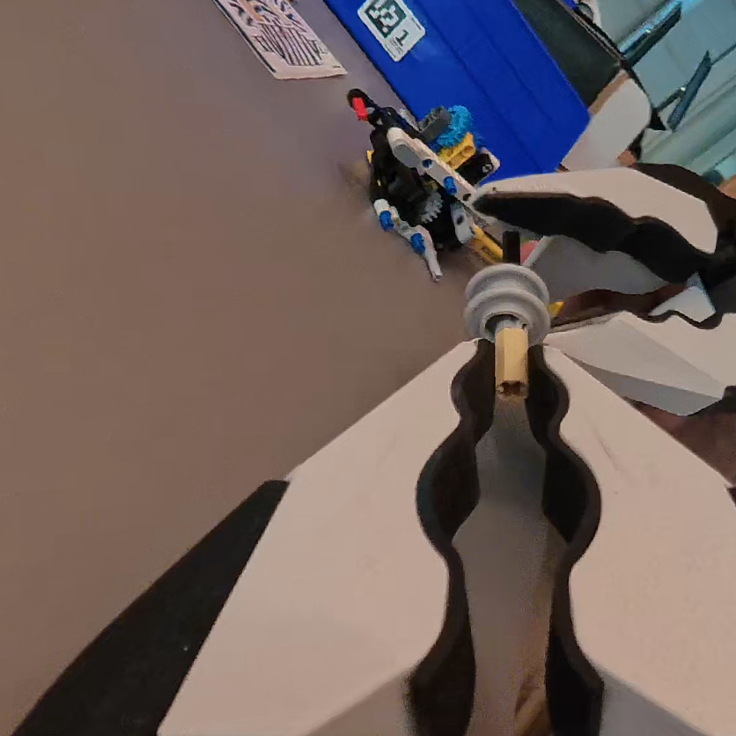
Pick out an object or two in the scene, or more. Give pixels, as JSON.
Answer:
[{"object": "partly built lego model", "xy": [423, 177]}]

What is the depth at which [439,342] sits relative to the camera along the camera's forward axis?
332mm

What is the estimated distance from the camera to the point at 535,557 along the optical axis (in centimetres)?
27.5

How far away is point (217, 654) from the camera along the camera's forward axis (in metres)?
0.075

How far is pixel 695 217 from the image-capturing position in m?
0.219

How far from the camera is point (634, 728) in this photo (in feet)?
0.203

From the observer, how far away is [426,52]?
517 millimetres
